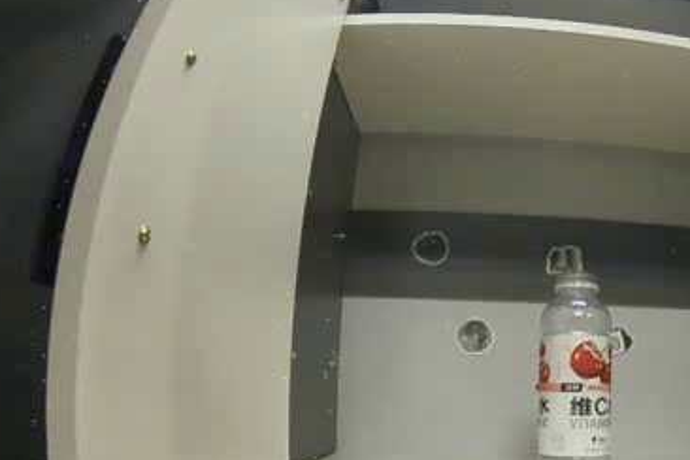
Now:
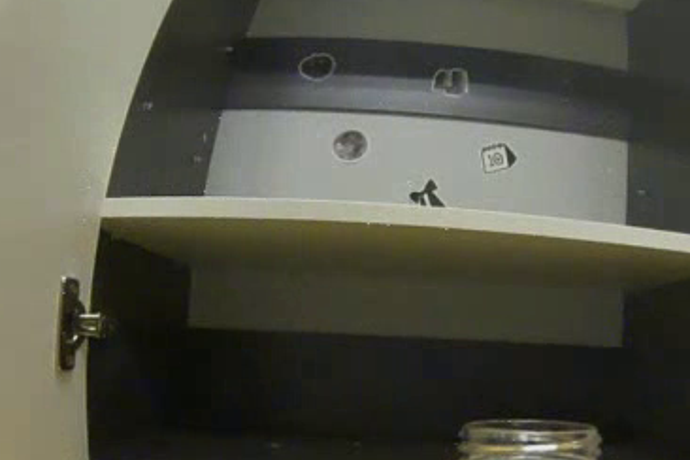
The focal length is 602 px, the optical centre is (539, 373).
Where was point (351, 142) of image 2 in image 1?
[475, 333]
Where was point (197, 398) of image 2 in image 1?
out of view
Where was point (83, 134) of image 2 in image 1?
[257, 455]
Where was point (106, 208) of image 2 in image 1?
out of view
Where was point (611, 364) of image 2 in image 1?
out of view
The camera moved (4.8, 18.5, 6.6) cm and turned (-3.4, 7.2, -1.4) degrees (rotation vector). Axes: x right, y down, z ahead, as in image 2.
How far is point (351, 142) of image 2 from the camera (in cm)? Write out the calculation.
Match in image 1: (475, 333)
Lens distortion: too large to triangulate
Depth by eye ≈ 58.0 cm
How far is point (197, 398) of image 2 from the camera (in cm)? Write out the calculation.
Match in image 1: out of view, so can't triangulate
Depth by eye ≈ 54.8 cm
